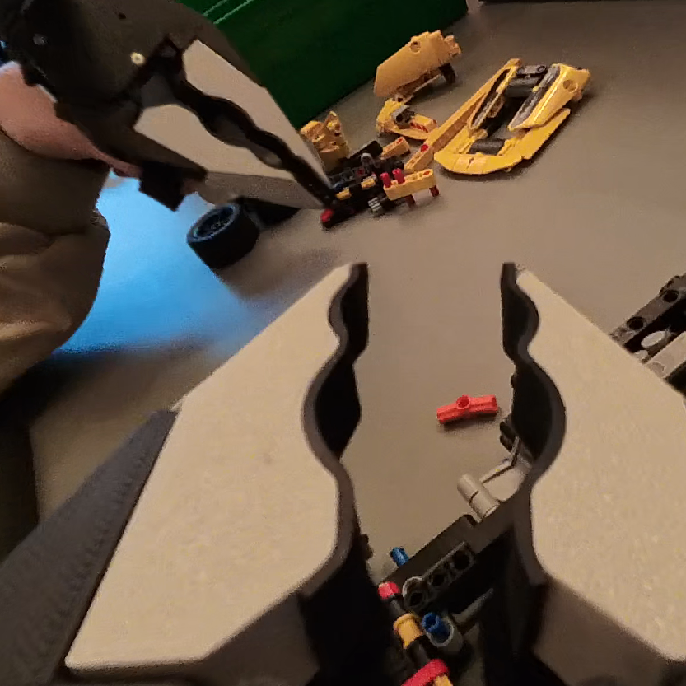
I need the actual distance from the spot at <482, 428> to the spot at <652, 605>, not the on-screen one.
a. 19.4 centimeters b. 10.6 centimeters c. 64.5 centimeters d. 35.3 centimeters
a
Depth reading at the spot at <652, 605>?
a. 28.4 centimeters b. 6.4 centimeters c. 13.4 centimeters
b
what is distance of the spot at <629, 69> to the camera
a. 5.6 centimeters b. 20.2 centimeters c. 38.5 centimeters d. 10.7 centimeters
c
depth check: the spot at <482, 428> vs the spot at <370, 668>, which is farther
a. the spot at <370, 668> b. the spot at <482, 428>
b
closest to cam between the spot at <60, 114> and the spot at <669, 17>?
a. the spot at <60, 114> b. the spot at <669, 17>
a
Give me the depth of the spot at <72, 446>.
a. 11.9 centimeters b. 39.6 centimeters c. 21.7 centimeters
b
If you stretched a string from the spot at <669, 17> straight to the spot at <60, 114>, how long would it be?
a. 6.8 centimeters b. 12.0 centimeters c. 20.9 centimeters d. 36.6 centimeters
d
